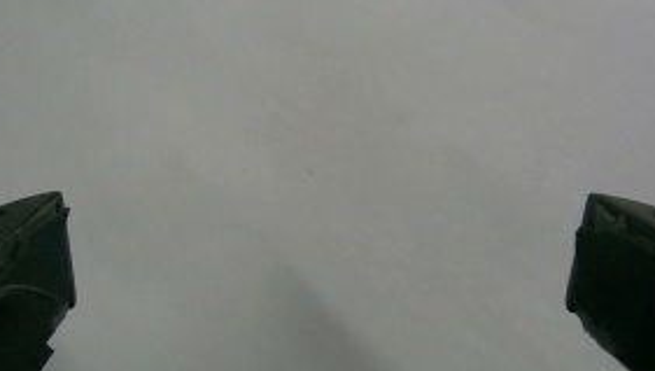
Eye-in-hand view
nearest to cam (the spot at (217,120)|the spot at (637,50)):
the spot at (217,120)
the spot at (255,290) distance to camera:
15.8 cm
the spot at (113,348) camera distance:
14.3 cm
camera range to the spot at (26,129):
16.8 cm
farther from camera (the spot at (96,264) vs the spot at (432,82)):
the spot at (432,82)
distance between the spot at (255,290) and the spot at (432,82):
10.8 cm
